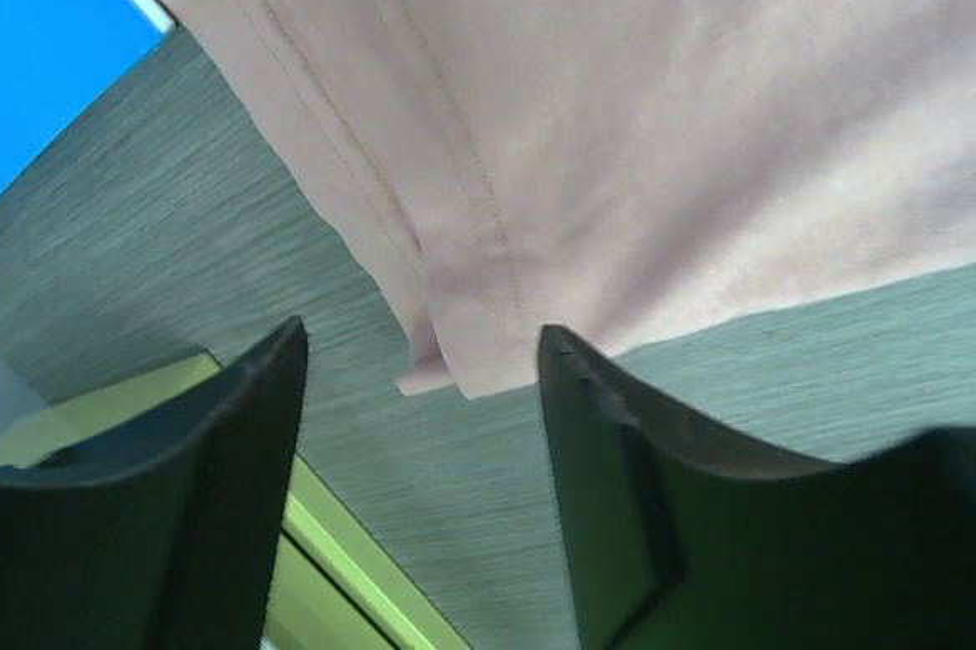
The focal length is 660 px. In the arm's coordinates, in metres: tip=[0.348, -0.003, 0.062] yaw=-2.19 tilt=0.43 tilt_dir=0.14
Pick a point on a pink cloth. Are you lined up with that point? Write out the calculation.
Pink cloth: at (632, 97)
Spot straight below the gripper: (479, 228)
Error right in the picture ≈ 0.035 m
Error up in the picture ≈ 0.044 m
Picture right, in the arm's axes = (cos(yaw), sin(yaw)) = (cos(-2.19), sin(-2.19)) = (-0.580, -0.814)
Picture up, in the arm's axes = (-sin(yaw), cos(yaw)) = (0.814, -0.580)
Move = error right * picture right + error up * picture up = 0.035 * (-0.580, -0.814) + 0.044 * (0.814, -0.580) = (0.016, -0.054) m
New position = tip + move = (0.348, -0.003) + (0.016, -0.054) = (0.364, -0.057) m
Length of the move = sqrt(0.016^2 + (-0.054)^2) = 0.056 m
Lined up (within 0.02 m)? 0.056 >= 0.02, so no
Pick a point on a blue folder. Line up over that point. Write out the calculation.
Blue folder: at (24, 32)
Spot straight below the gripper: (479, 228)
Error right in the picture ≈ -0.121 m
Error up in the picture ≈ 0.051 m
Picture right, in the arm's axes = (cos(yaw), sin(yaw)) = (cos(-2.19), sin(-2.19)) = (-0.580, -0.814)
Picture up, in the arm's axes = (-sin(yaw), cos(yaw)) = (0.814, -0.580)
Move = error right * picture right + error up * picture up = -0.121 * (-0.580, -0.814) + 0.051 * (0.814, -0.580) = (0.112, 0.069) m
New position = tip + move = (0.348, -0.003) + (0.112, 0.069) = (0.460, 0.066) m
Length of the move = sqrt(0.112^2 + 0.069^2) = 0.132 m
Lined up before the move (within 0.02 m)? 0.132 >= 0.02, so no
